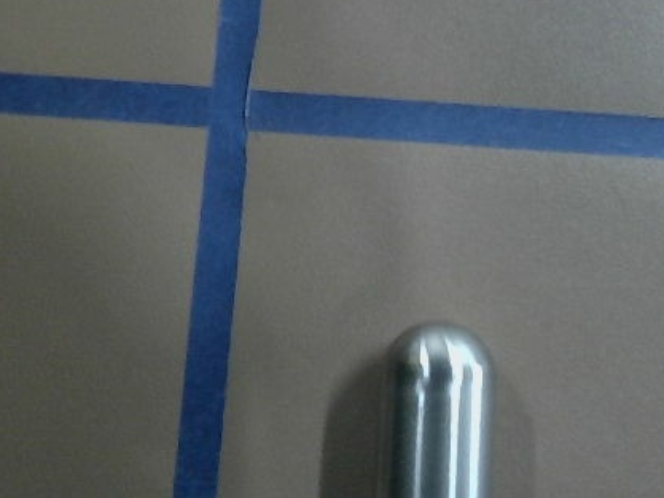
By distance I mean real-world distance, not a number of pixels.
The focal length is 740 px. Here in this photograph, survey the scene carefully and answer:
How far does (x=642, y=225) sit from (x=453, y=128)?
49 millimetres

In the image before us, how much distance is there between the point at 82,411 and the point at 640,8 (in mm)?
159

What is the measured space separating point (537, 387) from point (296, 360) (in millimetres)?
55

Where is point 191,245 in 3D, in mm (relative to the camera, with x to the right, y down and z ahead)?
(-32, -1, 174)

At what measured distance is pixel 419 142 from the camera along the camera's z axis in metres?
0.171

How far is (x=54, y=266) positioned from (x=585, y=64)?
13.2 centimetres

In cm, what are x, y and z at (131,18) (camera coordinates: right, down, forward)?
(-4.7, -5.5, 18.0)

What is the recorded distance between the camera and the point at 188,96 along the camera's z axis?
0.582 feet

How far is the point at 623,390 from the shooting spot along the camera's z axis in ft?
0.532

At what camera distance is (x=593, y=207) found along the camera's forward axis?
16.6 cm

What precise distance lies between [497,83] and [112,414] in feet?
0.382

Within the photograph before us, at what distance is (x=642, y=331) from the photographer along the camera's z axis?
0.163 metres

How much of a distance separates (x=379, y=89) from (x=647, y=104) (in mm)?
63

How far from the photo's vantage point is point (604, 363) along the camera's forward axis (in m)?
0.163

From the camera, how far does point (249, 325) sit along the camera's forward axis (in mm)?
172

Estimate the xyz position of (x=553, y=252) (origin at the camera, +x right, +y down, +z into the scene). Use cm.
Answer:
(5.1, 0.1, 16.6)

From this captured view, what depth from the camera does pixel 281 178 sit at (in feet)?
0.570

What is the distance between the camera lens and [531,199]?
0.550 ft
